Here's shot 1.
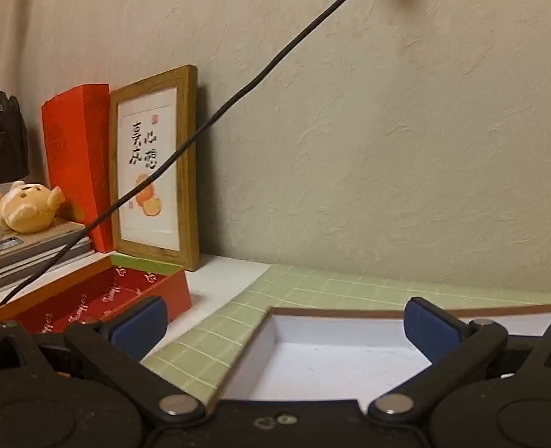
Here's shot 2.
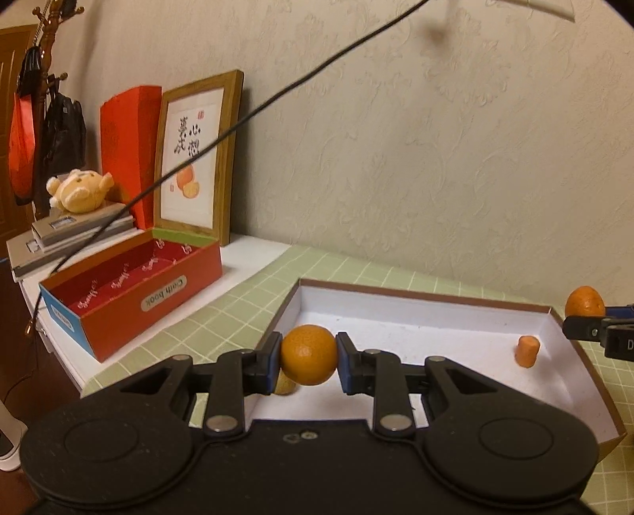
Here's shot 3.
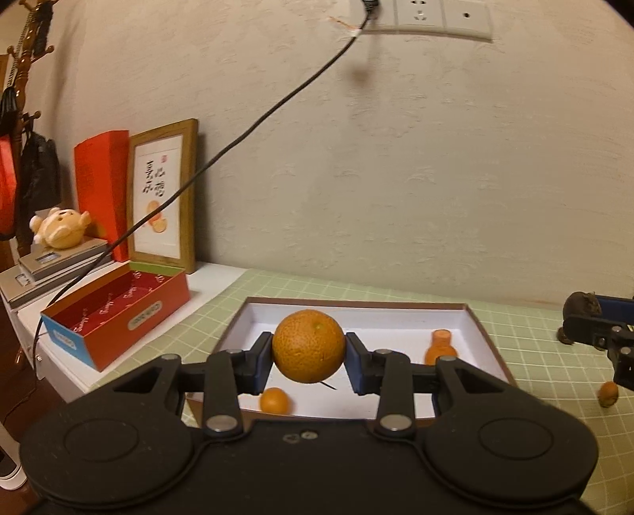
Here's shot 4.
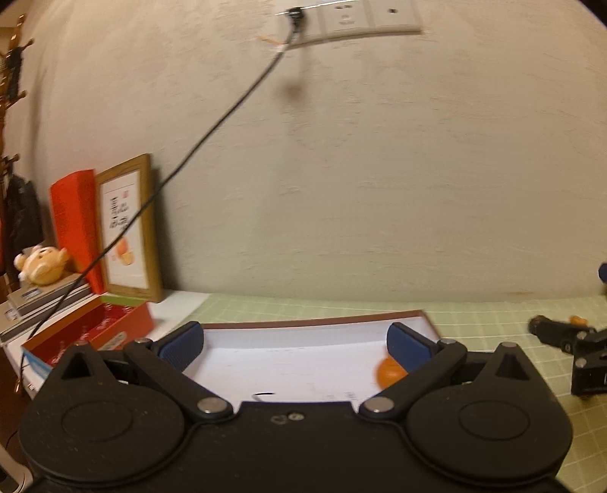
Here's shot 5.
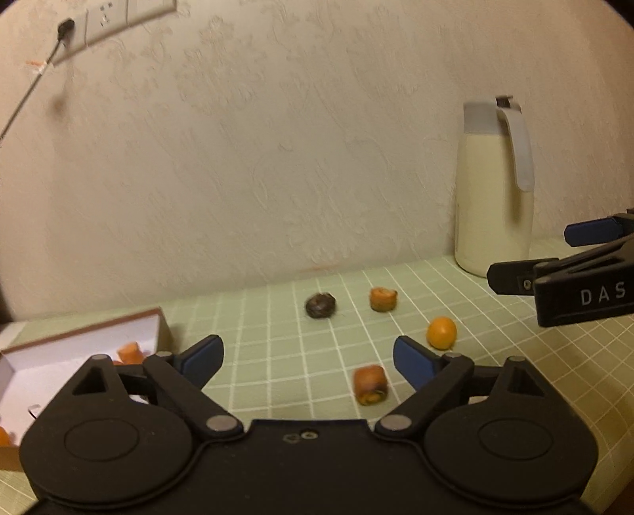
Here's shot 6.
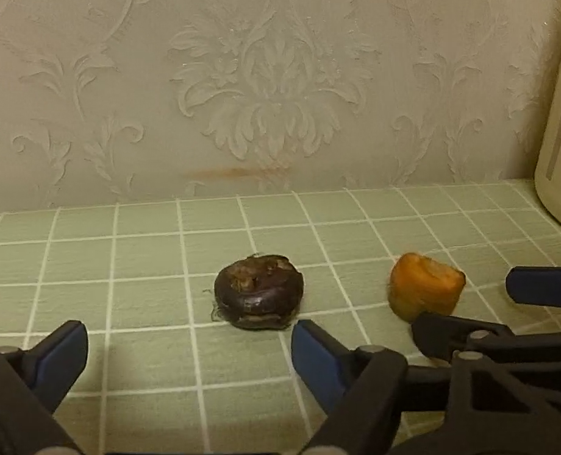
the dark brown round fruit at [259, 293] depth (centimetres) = 19.2
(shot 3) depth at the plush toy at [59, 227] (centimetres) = 58.4
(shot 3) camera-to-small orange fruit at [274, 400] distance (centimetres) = 26.8
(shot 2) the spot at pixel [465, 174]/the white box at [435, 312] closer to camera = white box at [435, 312]
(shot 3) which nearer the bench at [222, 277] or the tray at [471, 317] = tray
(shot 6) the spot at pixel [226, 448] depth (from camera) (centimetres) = 14.7
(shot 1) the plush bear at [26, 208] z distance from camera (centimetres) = 67.1
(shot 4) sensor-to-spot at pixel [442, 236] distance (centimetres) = 45.1
